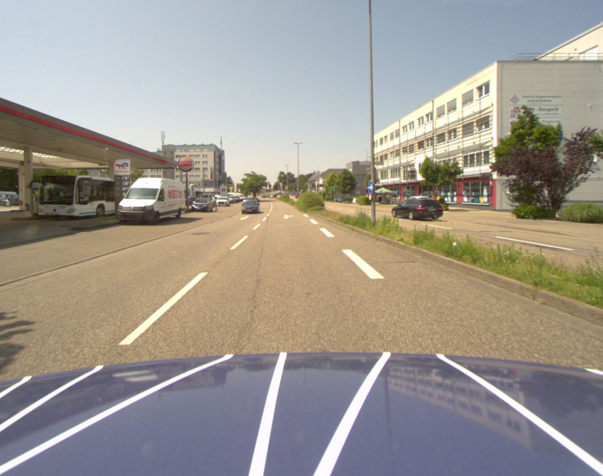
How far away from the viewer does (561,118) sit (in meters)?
29.5

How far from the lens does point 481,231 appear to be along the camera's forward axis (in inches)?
605

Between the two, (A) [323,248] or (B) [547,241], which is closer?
(A) [323,248]

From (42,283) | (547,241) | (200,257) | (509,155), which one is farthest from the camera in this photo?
(509,155)

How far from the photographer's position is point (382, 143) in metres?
59.1

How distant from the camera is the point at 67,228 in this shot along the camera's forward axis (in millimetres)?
15926

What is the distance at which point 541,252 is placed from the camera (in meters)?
9.63

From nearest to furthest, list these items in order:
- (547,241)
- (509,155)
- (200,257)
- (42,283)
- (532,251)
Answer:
(42,283), (200,257), (532,251), (547,241), (509,155)

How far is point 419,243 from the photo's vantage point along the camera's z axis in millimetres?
8402

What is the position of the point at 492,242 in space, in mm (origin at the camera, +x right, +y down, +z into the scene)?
(6978, 73, 11826)

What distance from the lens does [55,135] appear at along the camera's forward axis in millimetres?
14949

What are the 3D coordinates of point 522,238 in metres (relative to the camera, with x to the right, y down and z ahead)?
(8.80, -0.07, 12.93)

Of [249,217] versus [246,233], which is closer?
[246,233]

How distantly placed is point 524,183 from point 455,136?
19513 mm

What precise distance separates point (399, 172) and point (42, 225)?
47.8 meters

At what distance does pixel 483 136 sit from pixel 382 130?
29.9 metres

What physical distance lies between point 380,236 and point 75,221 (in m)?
19.2

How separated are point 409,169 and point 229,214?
2936 centimetres

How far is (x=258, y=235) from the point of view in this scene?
1322 centimetres

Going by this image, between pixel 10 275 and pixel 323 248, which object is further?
pixel 323 248

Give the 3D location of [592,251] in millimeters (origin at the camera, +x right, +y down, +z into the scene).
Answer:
(8877, 332, 10075)

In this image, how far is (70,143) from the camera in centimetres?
1803

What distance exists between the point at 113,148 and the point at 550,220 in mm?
28460
